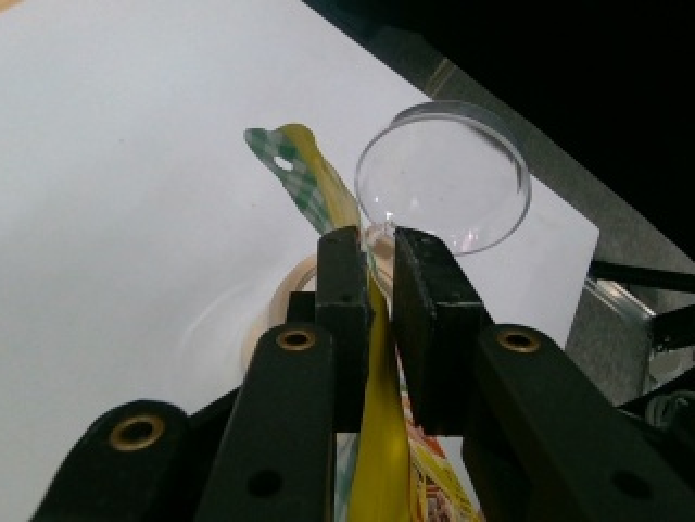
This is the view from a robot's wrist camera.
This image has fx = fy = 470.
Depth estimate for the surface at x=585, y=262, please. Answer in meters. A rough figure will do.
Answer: ~0.45 meters.
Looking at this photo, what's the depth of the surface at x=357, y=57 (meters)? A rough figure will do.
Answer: ~0.45 meters.
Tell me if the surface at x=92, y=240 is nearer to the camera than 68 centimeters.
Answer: Yes.
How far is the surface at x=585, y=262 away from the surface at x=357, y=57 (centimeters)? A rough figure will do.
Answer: ~29 centimeters.
